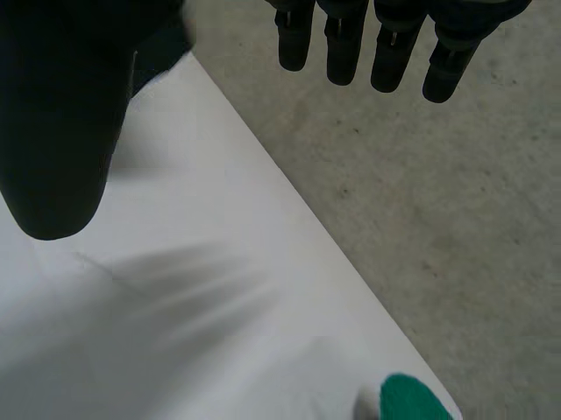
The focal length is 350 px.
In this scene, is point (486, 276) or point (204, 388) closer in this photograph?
point (204, 388)

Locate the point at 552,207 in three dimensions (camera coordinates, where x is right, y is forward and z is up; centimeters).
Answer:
(43.5, 54.0, -0.1)

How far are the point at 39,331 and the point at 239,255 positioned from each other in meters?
0.21

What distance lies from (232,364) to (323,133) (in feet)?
1.71

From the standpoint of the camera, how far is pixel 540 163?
54.5 cm

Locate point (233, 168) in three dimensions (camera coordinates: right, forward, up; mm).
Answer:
(-66, 520, 58)

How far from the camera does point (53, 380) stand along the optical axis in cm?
16.6

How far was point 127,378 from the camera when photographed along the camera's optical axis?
19.3 cm

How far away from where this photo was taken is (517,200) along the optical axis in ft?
1.83

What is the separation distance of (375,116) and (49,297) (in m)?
0.59

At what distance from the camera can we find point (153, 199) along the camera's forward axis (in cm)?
31.8

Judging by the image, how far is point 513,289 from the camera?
56.4 cm

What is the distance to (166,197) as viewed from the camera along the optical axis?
1.104 ft

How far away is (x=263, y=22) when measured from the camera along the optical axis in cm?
73.5

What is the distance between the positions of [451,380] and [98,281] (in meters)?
0.63

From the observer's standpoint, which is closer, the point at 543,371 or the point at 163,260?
the point at 163,260

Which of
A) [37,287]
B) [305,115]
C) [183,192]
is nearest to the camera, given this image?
[37,287]

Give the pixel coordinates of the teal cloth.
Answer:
[412, 398]
